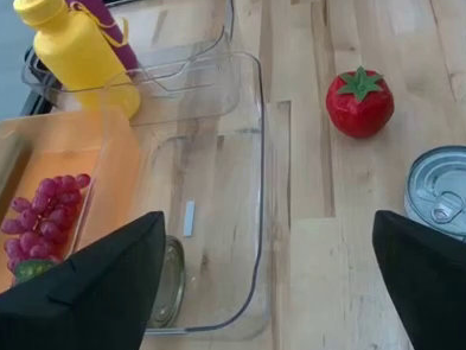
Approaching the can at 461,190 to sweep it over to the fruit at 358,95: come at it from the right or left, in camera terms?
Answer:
right
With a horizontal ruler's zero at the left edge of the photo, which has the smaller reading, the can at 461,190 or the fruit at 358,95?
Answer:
the fruit
